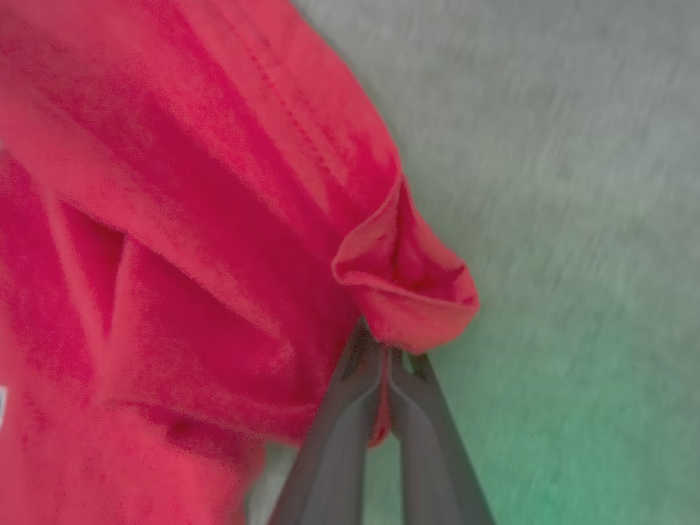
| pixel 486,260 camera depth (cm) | 9.0 |
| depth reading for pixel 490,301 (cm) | 9.1 |
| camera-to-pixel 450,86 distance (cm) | 9.1 |
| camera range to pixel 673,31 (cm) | 8.5 |
